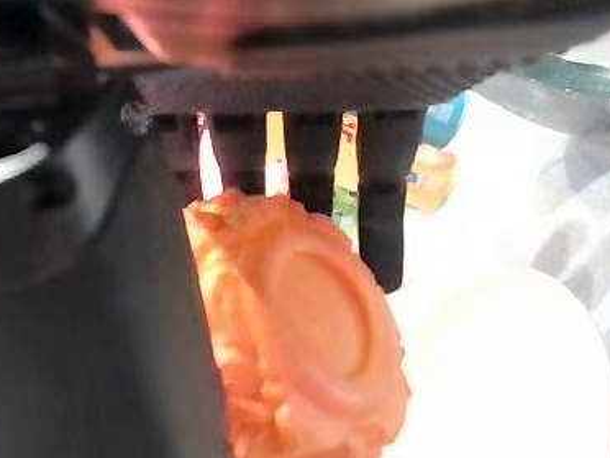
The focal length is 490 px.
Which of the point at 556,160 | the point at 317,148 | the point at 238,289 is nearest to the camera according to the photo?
the point at 238,289

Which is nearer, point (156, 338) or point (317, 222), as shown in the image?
point (156, 338)

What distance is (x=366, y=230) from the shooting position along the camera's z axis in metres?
0.140

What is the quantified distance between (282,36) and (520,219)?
39.5 centimetres

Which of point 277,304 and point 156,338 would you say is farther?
point 277,304

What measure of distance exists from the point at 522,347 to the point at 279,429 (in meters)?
0.267

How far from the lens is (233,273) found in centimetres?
10.7

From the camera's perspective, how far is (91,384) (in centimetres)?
5.8

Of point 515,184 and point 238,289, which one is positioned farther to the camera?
point 515,184

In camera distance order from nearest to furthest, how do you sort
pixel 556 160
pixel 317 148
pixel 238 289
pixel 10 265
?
1. pixel 10 265
2. pixel 238 289
3. pixel 317 148
4. pixel 556 160

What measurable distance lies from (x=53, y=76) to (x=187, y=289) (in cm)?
3.2

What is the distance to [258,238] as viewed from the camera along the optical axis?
11.2 centimetres

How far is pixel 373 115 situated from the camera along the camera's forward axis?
0.122m

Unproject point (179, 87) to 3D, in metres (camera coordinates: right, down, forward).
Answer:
(-0.017, -0.019, 0.066)

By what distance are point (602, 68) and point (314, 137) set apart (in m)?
0.340

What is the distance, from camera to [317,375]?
10.4cm

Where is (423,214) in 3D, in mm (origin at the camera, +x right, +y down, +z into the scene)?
(123, -15, 535)

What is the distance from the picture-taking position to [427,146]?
0.455m

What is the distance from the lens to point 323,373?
0.105 metres

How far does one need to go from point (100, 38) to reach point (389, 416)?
9.5 centimetres

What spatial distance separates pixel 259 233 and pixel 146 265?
0.053 meters

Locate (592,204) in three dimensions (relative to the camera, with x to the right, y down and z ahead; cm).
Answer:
(19.1, -1.6, 35.2)

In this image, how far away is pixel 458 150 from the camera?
0.507m
